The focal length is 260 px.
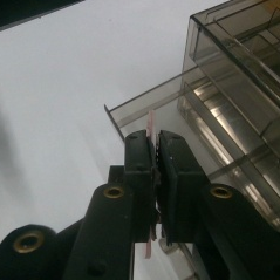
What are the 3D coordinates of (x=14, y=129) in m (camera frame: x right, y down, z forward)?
(-0.128, -0.011, 0.253)

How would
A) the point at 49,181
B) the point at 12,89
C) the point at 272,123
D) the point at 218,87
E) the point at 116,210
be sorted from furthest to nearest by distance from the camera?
the point at 12,89
the point at 49,181
the point at 218,87
the point at 272,123
the point at 116,210

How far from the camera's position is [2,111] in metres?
0.264

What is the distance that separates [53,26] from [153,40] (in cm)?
13.4

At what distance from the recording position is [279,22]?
0.650ft

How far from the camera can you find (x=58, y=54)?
301 millimetres

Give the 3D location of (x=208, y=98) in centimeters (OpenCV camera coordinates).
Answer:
(5.1, -3.1, 19.6)

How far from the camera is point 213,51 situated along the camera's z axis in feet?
0.526

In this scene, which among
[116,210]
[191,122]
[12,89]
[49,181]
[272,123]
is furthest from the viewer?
[12,89]

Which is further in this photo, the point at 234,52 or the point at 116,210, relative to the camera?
the point at 234,52

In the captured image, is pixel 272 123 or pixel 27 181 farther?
pixel 27 181

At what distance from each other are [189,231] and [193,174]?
0.73 inches

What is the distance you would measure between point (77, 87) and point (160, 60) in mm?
98

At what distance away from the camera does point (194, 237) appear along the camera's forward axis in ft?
0.253

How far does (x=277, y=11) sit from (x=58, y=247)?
21.2 cm

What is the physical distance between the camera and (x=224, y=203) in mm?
68

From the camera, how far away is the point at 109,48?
0.990ft

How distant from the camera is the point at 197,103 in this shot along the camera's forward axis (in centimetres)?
20.7

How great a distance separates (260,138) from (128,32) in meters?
0.223

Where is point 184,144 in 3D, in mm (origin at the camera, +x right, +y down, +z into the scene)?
(16, 2, 95)

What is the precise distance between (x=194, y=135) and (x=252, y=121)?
0.277 feet

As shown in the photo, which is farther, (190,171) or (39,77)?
(39,77)

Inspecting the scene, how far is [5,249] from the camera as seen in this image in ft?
0.179
